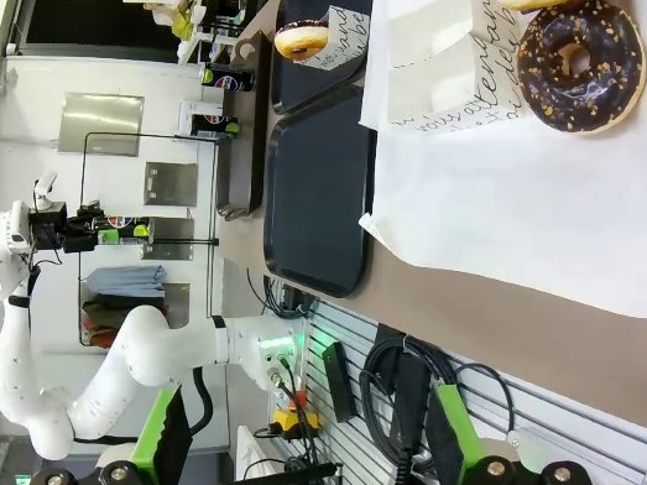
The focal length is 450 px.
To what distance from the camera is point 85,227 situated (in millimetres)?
746

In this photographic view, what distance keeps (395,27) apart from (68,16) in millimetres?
4182

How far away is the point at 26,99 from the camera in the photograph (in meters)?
3.14

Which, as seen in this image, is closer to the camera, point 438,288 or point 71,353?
point 438,288

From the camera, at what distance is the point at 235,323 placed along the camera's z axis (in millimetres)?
1052

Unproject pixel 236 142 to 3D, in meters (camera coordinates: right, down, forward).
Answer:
(-0.201, -0.236, 1.023)

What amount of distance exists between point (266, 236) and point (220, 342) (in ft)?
1.14

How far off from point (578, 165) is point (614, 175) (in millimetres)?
29

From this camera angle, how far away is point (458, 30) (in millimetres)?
324

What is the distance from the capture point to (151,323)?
922mm

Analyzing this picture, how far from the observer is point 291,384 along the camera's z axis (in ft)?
3.19

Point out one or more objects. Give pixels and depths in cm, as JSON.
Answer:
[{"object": "white paper", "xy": [518, 212], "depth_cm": 30.9}]

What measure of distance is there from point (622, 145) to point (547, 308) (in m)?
0.13

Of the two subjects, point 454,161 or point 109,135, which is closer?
point 454,161

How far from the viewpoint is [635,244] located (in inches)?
8.91

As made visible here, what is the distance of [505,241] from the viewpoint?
1.045ft

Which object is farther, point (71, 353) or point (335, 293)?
point (71, 353)

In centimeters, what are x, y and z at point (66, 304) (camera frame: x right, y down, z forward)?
(-234.2, 54.7, 359.3)
